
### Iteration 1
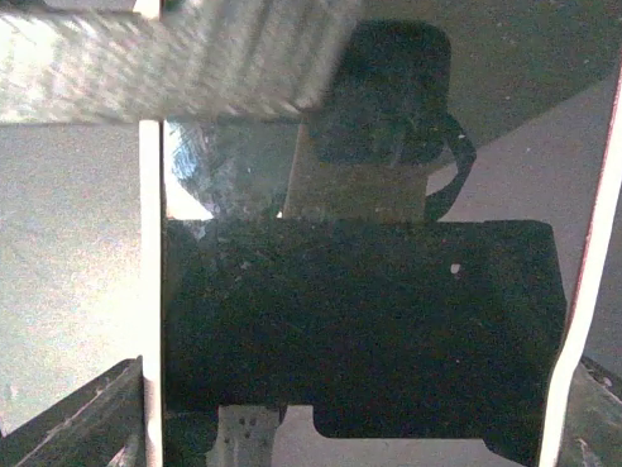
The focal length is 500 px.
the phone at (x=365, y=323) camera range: 0.08 m.
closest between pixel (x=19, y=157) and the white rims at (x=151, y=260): The white rims at (x=151, y=260).
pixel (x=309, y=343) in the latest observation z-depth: 0.08 m.

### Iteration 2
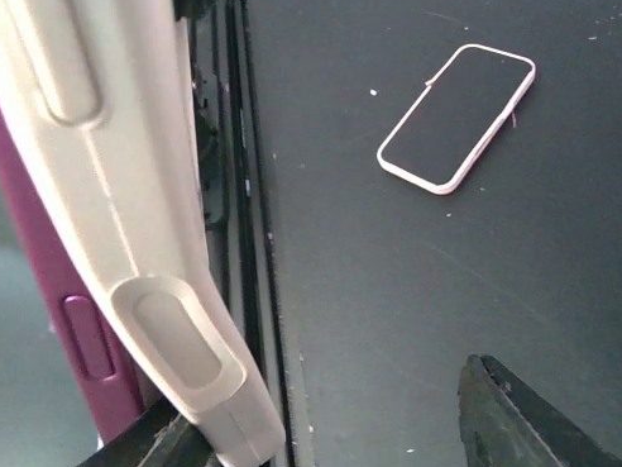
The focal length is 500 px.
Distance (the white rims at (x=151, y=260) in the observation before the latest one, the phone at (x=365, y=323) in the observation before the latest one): 0.04 m.
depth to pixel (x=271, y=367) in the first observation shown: 0.09 m.
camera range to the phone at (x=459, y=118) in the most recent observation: 0.41 m.
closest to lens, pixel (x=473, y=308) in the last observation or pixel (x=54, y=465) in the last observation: Pixel (x=473, y=308) in the last observation.
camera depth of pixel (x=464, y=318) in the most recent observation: 0.35 m.
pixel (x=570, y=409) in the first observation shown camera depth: 0.08 m.
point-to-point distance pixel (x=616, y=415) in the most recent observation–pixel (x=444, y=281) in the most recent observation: 0.13 m.
